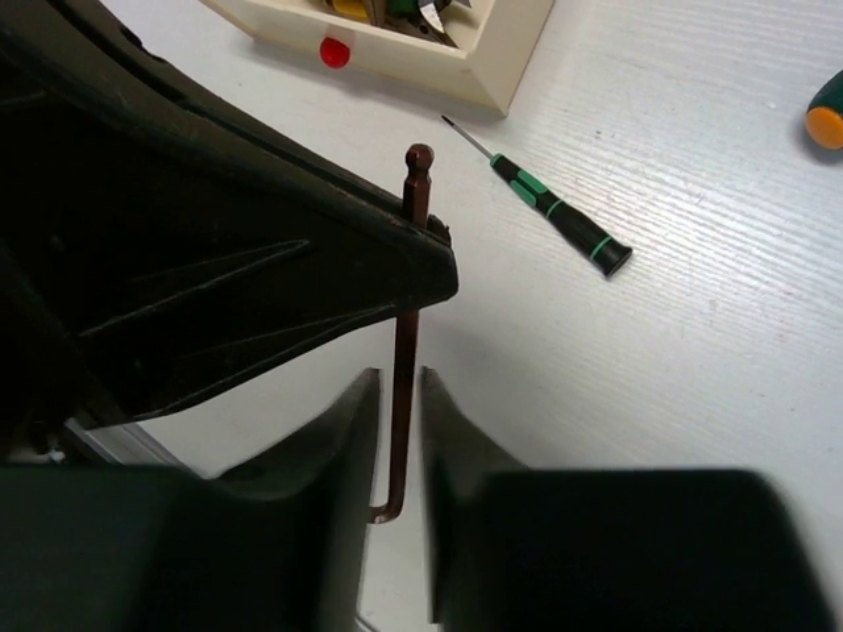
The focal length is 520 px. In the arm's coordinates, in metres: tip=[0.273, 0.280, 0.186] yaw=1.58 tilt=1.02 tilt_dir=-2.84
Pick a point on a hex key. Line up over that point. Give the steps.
Hex key: at (405, 345)
Going straight down, the gripper lands at: (400, 381)
Offset right in the image ≈ 0.005 m
Offset up in the image ≈ 0.010 m
Image right, in the arm's axes = (cos(yaw), sin(yaw)) = (cos(1.58), sin(1.58)) = (-0.009, 1.000)
Image up, in the arm's axes = (-sin(yaw), cos(yaw)) = (-1.000, -0.009)
Move = offset right * image right + offset up * image up = 0.005 * (-0.009, 1.000) + 0.010 * (-1.000, -0.009) = (-0.010, 0.005) m
New position = tip + move = (0.273, 0.280) + (-0.010, 0.005) = (0.263, 0.285) m
Distance to move = sqrt((-0.010)^2 + 0.005^2) = 0.011 m
Lined up already (within 0.02 m)? 0.011 < 0.02, so yes
